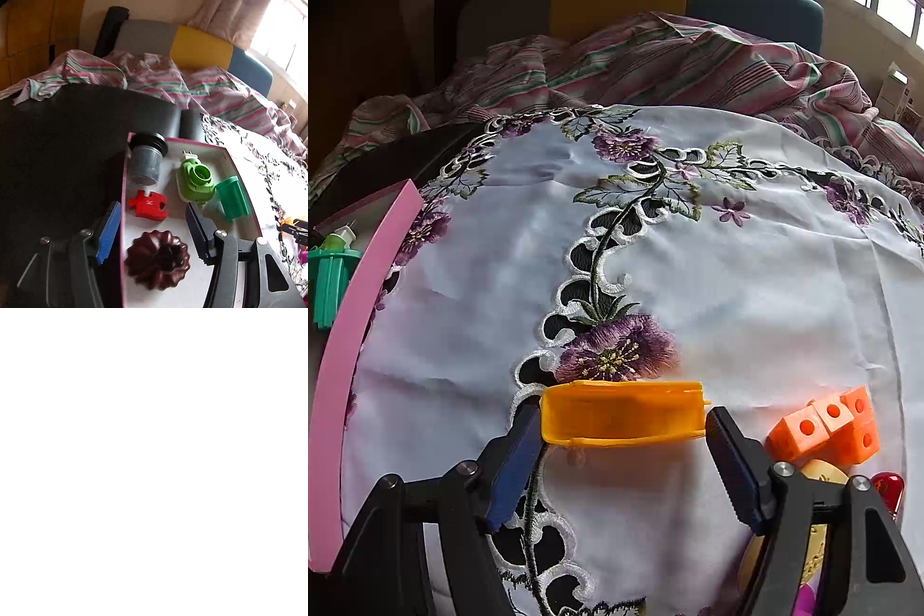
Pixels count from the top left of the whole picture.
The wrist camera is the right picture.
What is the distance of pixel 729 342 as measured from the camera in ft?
0.479

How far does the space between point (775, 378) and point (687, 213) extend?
0.126 metres

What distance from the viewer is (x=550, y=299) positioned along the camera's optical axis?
16.1cm

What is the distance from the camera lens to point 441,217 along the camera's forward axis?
0.201m

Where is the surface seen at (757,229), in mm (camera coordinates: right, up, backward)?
(102, 59, -190)

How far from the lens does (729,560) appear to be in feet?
0.287

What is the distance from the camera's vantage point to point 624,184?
0.700ft

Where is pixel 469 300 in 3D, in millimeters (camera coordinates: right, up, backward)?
(-89, 5, -160)

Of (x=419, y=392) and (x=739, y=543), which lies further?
(x=419, y=392)

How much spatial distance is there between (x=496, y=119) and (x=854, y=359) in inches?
17.02

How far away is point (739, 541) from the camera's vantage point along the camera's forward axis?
92 millimetres

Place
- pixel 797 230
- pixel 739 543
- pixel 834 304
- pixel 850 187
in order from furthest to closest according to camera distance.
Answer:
pixel 850 187 > pixel 797 230 > pixel 834 304 > pixel 739 543

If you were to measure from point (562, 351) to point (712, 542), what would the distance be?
0.391 ft

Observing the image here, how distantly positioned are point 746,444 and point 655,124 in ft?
1.010

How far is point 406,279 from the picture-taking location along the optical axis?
6.64 inches

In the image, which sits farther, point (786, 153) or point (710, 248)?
point (786, 153)

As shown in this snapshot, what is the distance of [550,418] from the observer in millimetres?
113
